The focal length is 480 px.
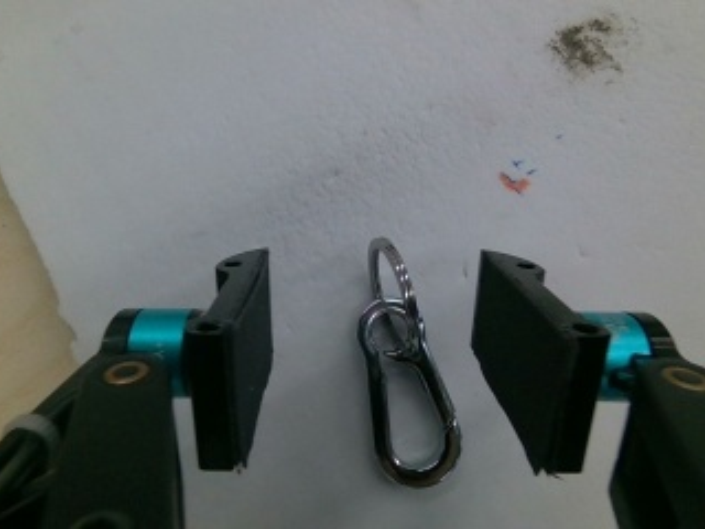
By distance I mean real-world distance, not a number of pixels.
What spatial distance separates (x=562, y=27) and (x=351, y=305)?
11.5cm

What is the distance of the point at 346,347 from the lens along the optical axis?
0.135 meters

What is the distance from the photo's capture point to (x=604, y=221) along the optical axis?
146 millimetres

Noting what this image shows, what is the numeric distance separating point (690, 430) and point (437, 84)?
0.398ft

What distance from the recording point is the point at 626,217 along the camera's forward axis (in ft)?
0.483

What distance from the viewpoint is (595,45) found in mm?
158

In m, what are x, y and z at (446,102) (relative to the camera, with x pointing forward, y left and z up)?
(0.152, -0.029, 0.051)

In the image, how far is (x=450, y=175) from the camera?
0.147 metres

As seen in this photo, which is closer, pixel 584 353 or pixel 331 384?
pixel 584 353

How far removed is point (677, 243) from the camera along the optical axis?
146 mm

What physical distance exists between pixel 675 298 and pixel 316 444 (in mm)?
112

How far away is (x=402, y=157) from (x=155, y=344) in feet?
0.316

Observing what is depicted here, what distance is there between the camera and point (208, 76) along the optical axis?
0.490ft

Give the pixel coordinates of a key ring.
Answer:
[406, 382]

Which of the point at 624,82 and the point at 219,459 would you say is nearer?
the point at 219,459

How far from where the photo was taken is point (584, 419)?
73 millimetres

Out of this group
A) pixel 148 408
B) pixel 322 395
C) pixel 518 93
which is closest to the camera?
pixel 148 408

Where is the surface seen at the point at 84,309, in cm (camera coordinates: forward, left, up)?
(13.4, 7.7, -1.3)
